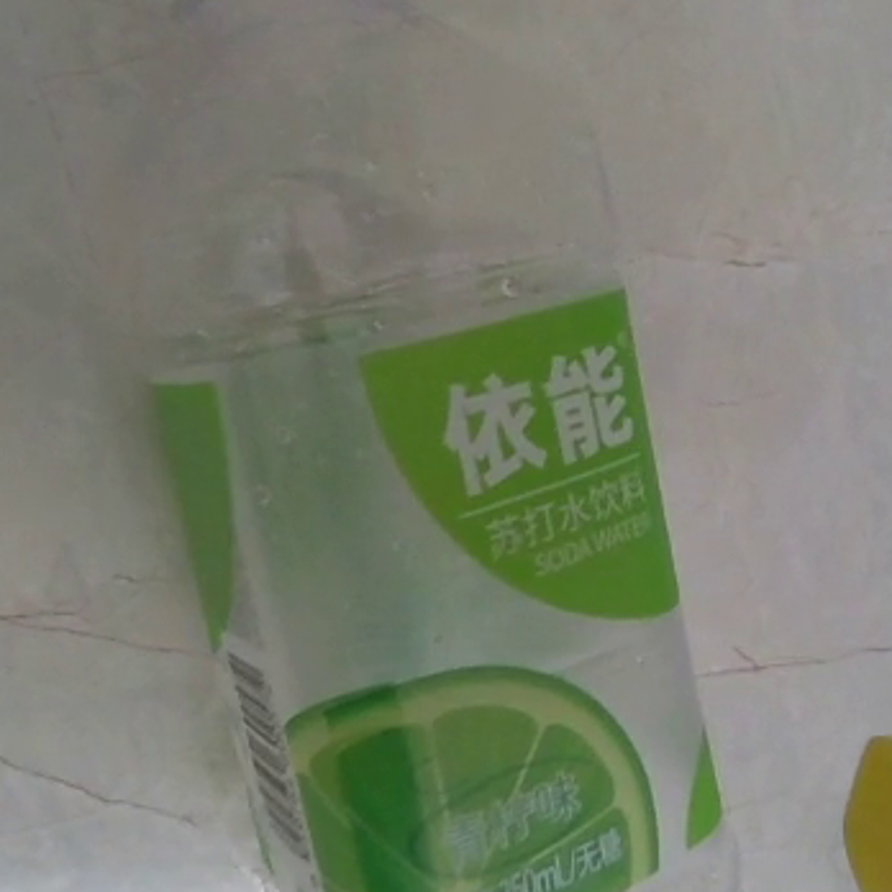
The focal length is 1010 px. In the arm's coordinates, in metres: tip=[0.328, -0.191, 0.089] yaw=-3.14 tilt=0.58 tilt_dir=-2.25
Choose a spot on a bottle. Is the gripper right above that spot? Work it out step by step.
Bottle: pixel (388, 319)
Where the gripper would land: (253, 707)
Offset right in the image ≈ 0.012 m
Offset up in the image ≈ 0.045 m
Image right, in the arm's axes = (cos(yaw), sin(yaw)) = (cos(-3.14), sin(-3.14)) = (-1.000, -0.002)
Image up, in the arm's axes = (-sin(yaw), cos(yaw)) = (0.002, -1.000)
Move = offset right * image right + offset up * image up = 0.012 * (-1.000, -0.002) + 0.045 * (0.002, -1.000) = (-0.012, -0.045) m
Target = tip + move = (0.328, -0.191) + (-0.012, -0.045) = (0.316, -0.236) m
Distance to move = sqrt((-0.012)^2 + (-0.045)^2) = 0.047 m
Lined up (within 0.02 m)? 0.047 >= 0.02, so no
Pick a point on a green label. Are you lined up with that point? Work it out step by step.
Green label: pixel (513, 421)
Where the gripper would land: (253, 707)
Offset right in the image ≈ 0.026 m
Offset up in the image ≈ 0.034 m
Image right, in the arm's axes = (cos(yaw), sin(yaw)) = (cos(-3.14), sin(-3.14)) = (-1.000, -0.002)
Image up, in the arm's axes = (-sin(yaw), cos(yaw)) = (0.002, -1.000)
Move = offset right * image right + offset up * image up = 0.026 * (-1.000, -0.002) + 0.034 * (0.002, -1.000) = (-0.026, -0.034) m
Target = tip + move = (0.328, -0.191) + (-0.026, -0.034) = (0.302, -0.225) m
Distance to move = sqrt((-0.026)^2 + (-0.034)^2) = 0.043 m
Lined up (within 0.02 m)? 0.043 >= 0.02, so no
